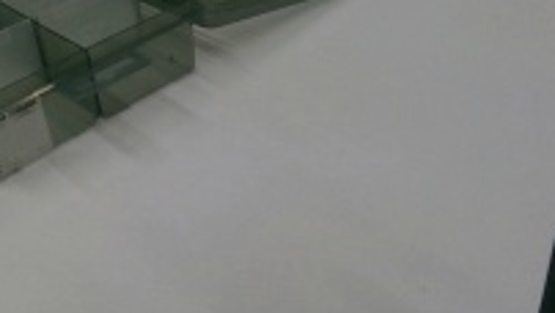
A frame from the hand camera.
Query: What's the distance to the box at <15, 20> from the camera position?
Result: About 11.8 in
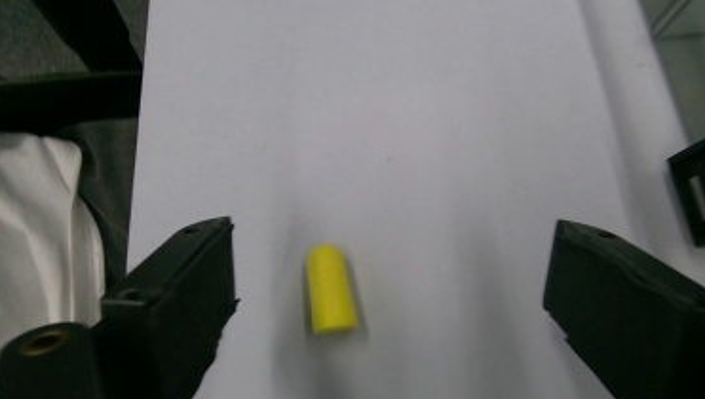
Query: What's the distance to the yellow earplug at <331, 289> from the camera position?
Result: About 4.5 in
